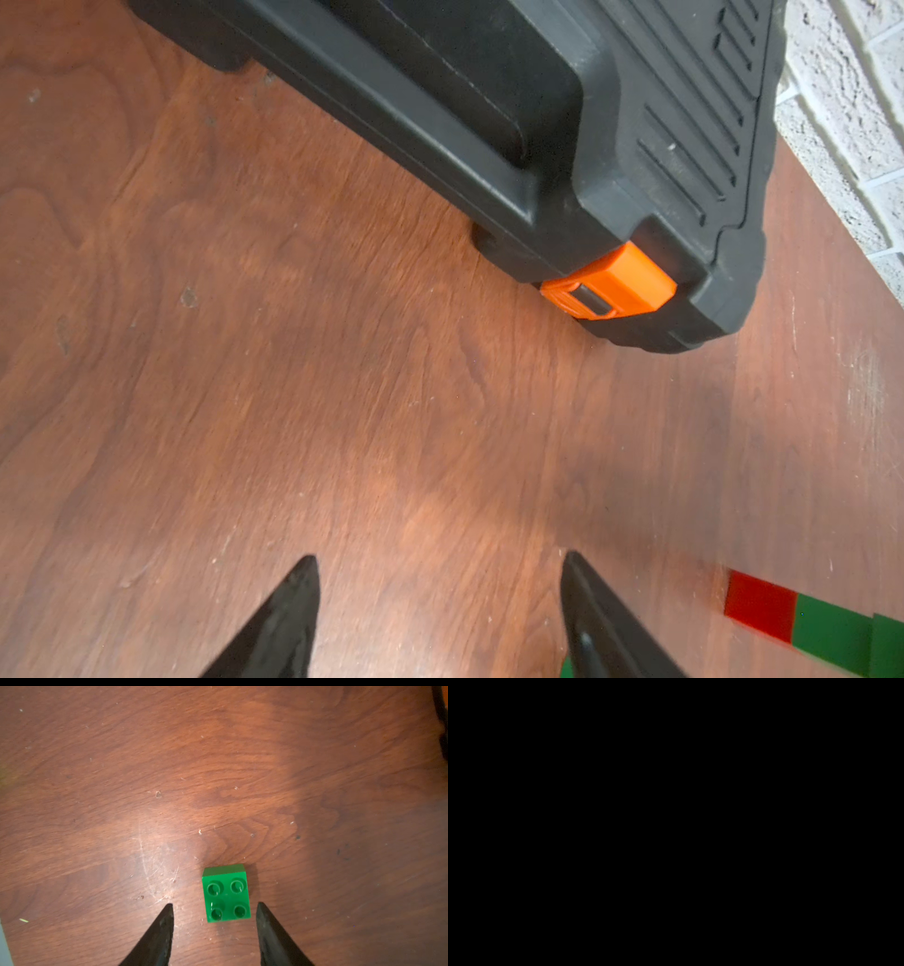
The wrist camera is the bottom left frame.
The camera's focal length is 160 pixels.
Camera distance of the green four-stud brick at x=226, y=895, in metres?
I'd estimate 0.114 m.
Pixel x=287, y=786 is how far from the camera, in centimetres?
About 12.3 cm from the camera.
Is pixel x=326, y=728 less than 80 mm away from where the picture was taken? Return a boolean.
False
